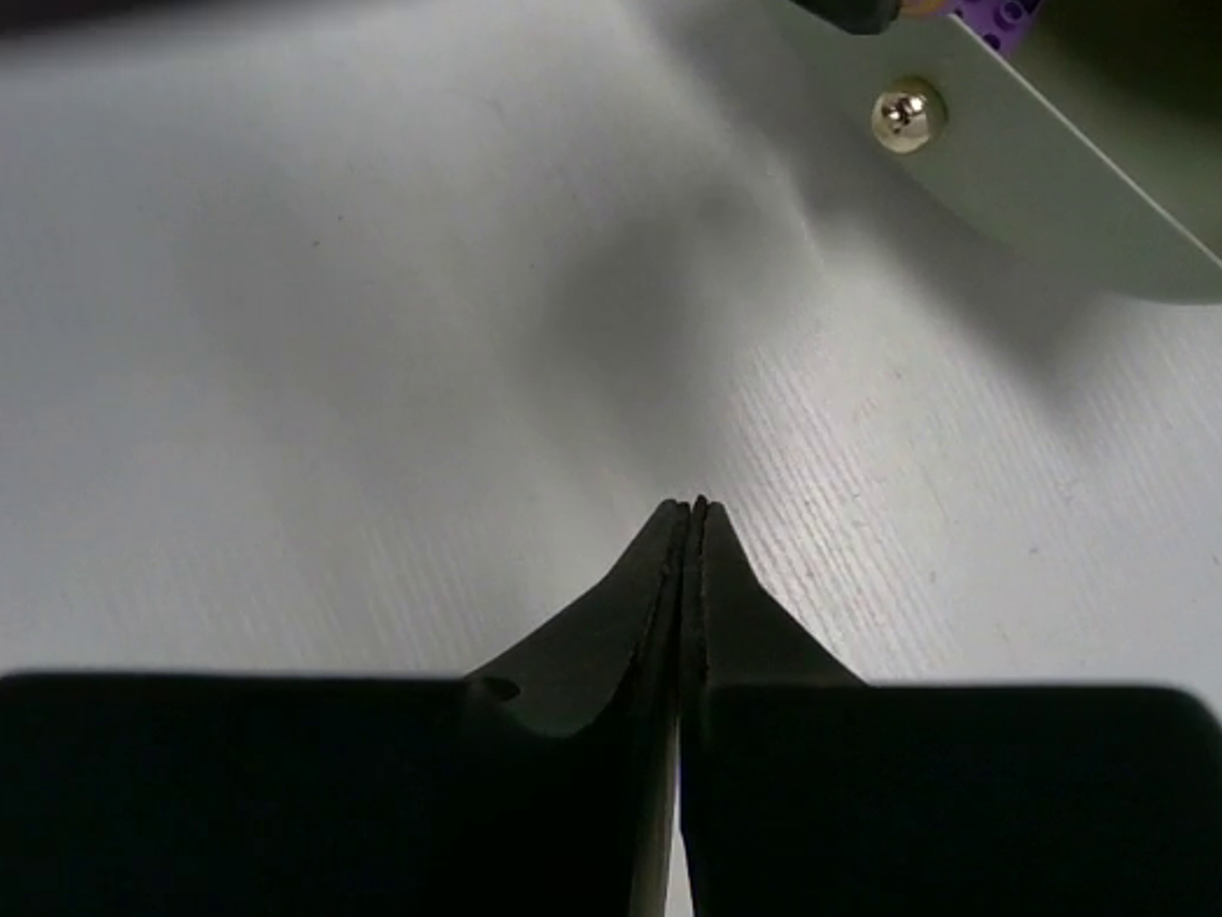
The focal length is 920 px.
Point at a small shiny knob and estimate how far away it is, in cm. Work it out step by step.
Position in the image: (908, 117)
Edge pixels: (880, 144), (933, 91)
Span in the image = sqrt((933 - 880)^2 + (144 - 91)^2) = 75 px
True span: about 2.1 cm
Distance from the camera = focal length * true span / span in the image = 920 * 2.1 / 75 = 25.8 cm
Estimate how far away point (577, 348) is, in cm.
31.0
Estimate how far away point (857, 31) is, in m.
0.22
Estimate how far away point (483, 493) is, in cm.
29.5
